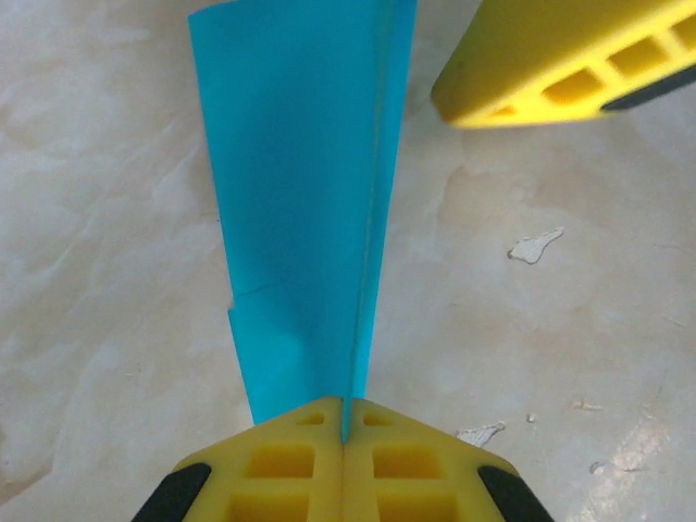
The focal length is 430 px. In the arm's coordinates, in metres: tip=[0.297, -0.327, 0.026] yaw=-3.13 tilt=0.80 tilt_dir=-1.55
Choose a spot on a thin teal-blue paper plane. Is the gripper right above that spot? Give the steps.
Thin teal-blue paper plane: at (310, 218)
Spot straight below the gripper: (344, 420)
Gap right in the picture ≈ -0.009 m
Gap up in the picture ≈ 0.053 m
Picture right, in the arm's axes = (cos(yaw), sin(yaw)) = (cos(-3.13), sin(-3.13)) = (-1.000, -0.012)
Picture up, in the arm's axes = (-sin(yaw), cos(yaw)) = (0.012, -1.000)
Move = gap right · picture right + gap up · picture up = -0.009 · (-1.000, -0.012) + 0.053 · (0.012, -1.000) = (0.010, -0.053) m
Target = tip + move = (0.297, -0.327) + (0.010, -0.053) = (0.307, -0.380) m
Distance to move = √(0.010² + (-0.053)²) = 0.054 m
Lined up (within 0.02 m)? 0.054 ≥ 0.02, so no
